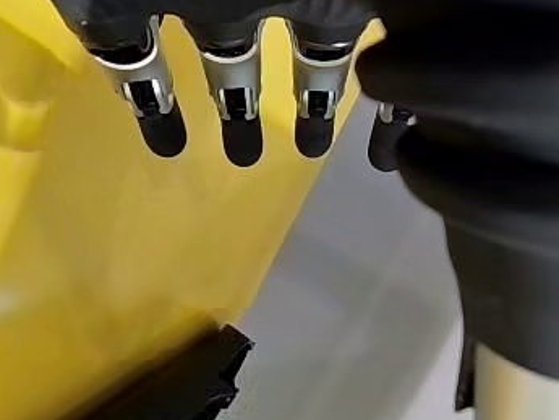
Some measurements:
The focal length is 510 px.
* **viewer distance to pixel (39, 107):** 174 millimeters
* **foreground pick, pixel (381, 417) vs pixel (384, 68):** pixel (384, 68)
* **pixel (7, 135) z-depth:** 168 millimeters
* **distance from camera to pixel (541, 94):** 48 millimeters
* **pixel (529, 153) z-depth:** 53 millimeters
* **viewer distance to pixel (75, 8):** 101 millimeters
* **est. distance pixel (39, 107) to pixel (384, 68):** 146 millimeters
